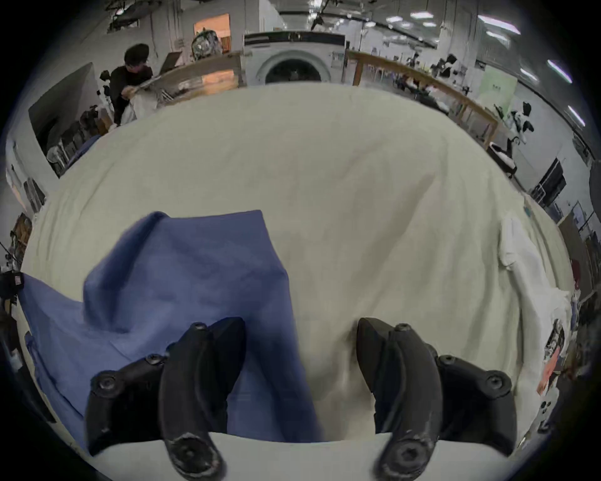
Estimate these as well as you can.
1. which is deeper point (357,101) or point (365,252)
Point (357,101)
2. Which is farther out, point (243,147) or point (374,261)?
Point (243,147)
3. Does point (338,230) sit beyond the 0.3m mark from the camera?
No
